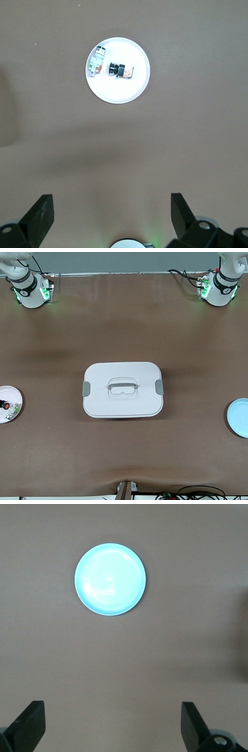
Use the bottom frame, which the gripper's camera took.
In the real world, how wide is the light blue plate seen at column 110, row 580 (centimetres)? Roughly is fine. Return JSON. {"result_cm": 19}
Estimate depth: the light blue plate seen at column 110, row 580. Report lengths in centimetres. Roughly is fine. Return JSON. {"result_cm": 61}
